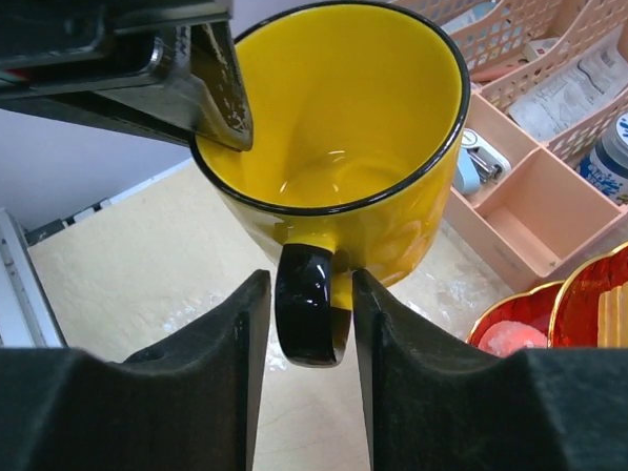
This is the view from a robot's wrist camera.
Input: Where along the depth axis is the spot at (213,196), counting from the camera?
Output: Roughly 0.433 m
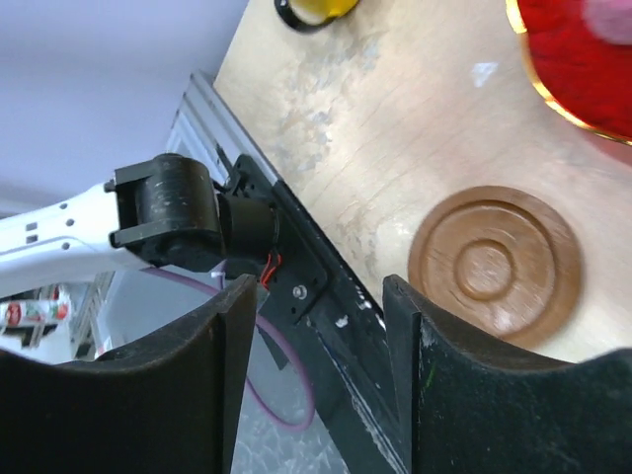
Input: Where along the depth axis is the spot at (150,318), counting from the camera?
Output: Roughly 0.613 m
